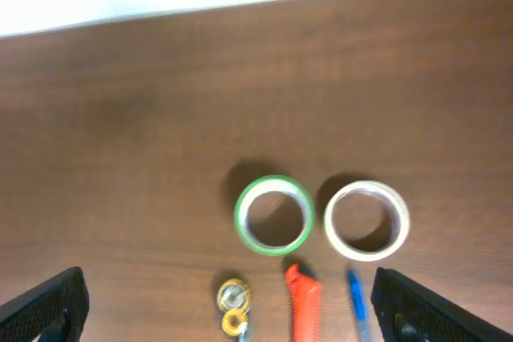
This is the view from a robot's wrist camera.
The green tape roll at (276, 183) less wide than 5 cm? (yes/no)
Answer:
No
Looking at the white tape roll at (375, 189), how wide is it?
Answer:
Approximately 9.6 cm
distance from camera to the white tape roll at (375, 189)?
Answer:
Approximately 36.7 cm
